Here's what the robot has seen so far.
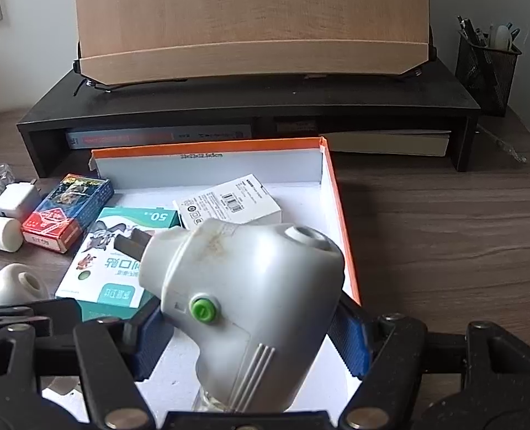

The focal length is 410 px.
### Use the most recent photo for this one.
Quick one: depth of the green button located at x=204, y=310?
111 mm

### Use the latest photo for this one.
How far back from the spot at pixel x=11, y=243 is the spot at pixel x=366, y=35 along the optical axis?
53 mm

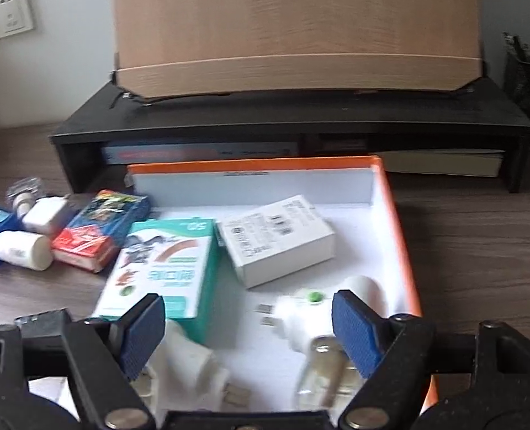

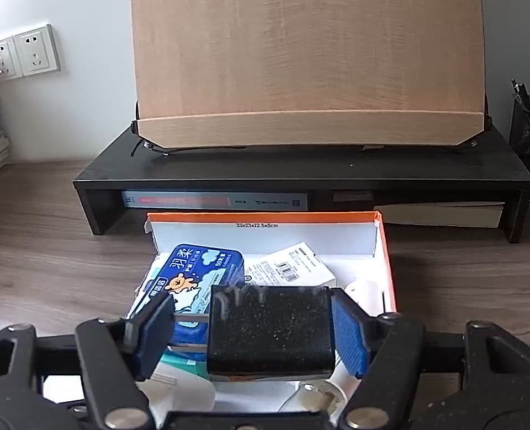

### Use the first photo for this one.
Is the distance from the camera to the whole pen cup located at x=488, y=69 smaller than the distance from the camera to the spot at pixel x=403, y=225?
No

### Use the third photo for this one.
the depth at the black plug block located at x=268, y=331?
126 mm

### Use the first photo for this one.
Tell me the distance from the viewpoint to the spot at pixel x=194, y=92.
405 mm

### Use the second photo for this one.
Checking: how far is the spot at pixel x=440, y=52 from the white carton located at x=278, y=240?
253 mm

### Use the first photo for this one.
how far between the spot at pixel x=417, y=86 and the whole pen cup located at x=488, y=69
160 mm

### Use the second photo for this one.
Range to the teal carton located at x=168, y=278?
276 mm

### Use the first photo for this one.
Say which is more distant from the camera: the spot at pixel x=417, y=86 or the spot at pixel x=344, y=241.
The spot at pixel x=417, y=86

